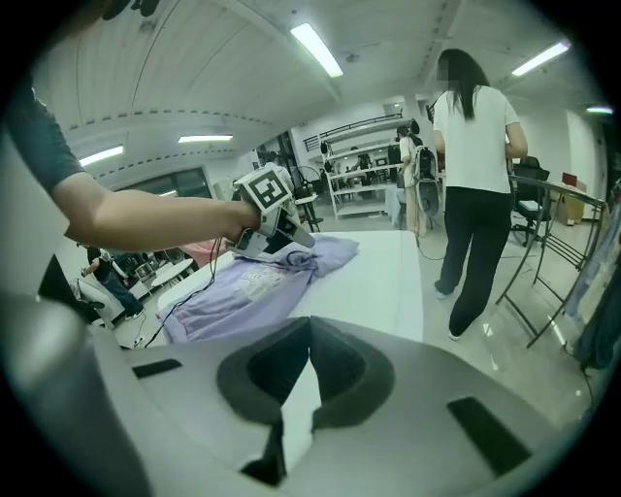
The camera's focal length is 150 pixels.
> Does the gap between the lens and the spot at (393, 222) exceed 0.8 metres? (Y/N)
Y
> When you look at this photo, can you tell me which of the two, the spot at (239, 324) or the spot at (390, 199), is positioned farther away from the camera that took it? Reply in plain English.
It's the spot at (390, 199).
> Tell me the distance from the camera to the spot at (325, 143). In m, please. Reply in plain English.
It's 2.75 metres away.
